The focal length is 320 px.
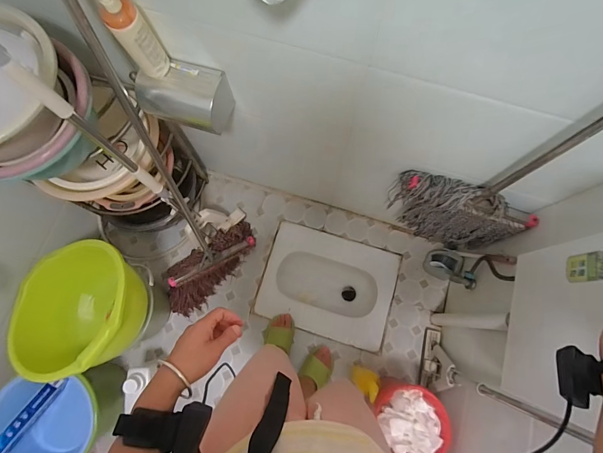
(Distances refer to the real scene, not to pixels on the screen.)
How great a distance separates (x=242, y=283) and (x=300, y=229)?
342 mm

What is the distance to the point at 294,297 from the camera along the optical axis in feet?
4.779

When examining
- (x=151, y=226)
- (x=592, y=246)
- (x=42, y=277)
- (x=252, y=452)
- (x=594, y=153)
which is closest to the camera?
(x=252, y=452)

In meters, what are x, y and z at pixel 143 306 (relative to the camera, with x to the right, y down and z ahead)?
(-0.486, 0.246, 0.987)

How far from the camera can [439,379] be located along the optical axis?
116.9 centimetres

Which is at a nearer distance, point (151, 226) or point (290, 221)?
point (151, 226)

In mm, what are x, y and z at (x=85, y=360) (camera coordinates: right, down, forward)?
(-553, 342, 819)

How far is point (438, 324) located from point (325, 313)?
1.513ft

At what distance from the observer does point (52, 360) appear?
102.8 cm

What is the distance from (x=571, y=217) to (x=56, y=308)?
4.955 ft

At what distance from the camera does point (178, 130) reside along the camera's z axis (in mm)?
1118

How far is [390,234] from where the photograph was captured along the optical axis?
1392mm

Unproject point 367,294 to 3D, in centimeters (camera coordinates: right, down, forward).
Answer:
(30.7, 31.2, 147.8)

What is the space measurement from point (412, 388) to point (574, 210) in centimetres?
69.6

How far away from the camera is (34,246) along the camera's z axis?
3.619 feet

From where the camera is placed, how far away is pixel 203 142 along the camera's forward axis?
1.349 m

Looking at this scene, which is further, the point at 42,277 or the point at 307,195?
the point at 307,195

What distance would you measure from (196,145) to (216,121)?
60.2cm

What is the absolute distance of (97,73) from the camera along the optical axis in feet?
2.577

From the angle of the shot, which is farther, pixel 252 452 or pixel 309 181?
pixel 309 181

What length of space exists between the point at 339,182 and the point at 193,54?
2.371 feet

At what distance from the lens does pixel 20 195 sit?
3.307 feet

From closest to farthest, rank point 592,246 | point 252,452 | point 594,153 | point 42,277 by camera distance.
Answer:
point 252,452 → point 592,246 → point 594,153 → point 42,277
